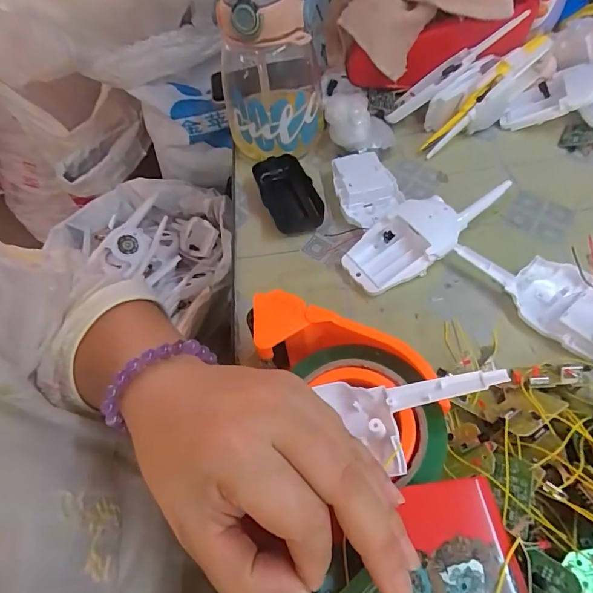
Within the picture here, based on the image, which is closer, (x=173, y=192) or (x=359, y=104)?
(x=359, y=104)

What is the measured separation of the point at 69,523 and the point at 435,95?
49.8 cm

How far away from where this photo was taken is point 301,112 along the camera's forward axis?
0.436m

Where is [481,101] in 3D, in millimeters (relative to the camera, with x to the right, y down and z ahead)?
(199, -209, 438)

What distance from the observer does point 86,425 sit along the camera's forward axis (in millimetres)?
293

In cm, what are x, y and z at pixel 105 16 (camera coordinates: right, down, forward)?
(-30.6, -45.0, 65.4)

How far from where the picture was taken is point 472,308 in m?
0.345

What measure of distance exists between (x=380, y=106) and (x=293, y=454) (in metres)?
0.459

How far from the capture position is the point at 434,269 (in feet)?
1.217

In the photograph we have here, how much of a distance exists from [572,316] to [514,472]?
135 millimetres

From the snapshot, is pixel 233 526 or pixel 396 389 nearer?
pixel 233 526

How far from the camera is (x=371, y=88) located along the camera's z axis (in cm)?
50.3

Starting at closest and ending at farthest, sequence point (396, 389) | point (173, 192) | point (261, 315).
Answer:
point (396, 389)
point (261, 315)
point (173, 192)

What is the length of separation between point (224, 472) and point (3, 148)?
1568 millimetres

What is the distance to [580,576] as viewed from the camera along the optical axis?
20.4cm

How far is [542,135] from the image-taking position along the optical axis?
0.467 metres

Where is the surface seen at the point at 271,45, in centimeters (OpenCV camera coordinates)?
(-2.4, -24.2, 39.3)

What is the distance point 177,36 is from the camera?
62.7 centimetres

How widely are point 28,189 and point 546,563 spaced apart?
1.643 metres

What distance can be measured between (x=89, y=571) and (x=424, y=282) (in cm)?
31.8

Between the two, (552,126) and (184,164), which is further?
(184,164)

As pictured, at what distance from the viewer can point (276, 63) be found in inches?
23.91

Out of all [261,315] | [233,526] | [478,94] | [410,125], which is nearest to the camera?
[233,526]
